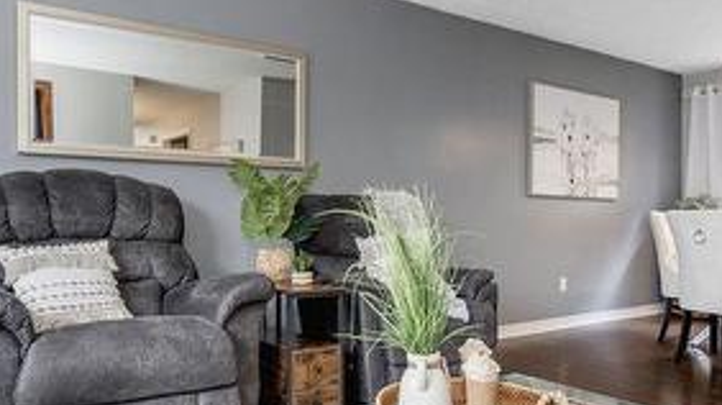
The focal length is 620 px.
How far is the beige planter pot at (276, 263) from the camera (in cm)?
289.9
